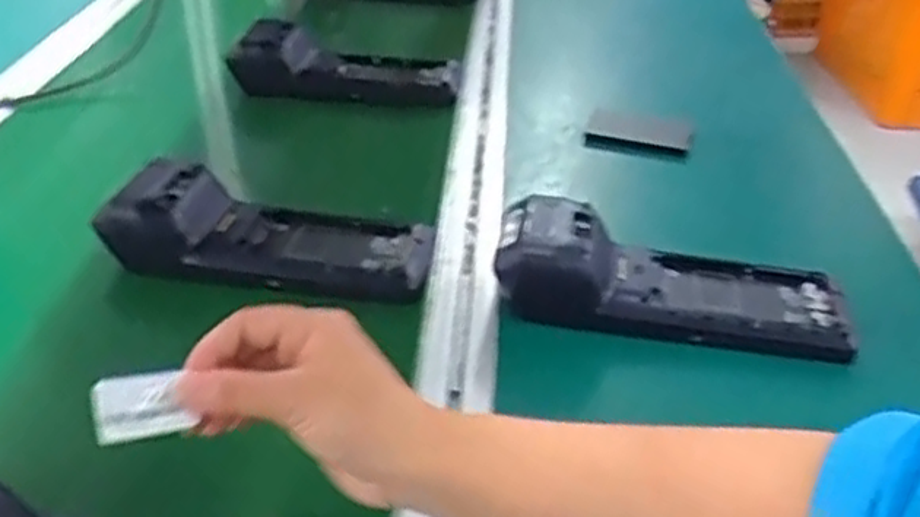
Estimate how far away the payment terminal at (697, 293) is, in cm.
58.2
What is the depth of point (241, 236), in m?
0.590
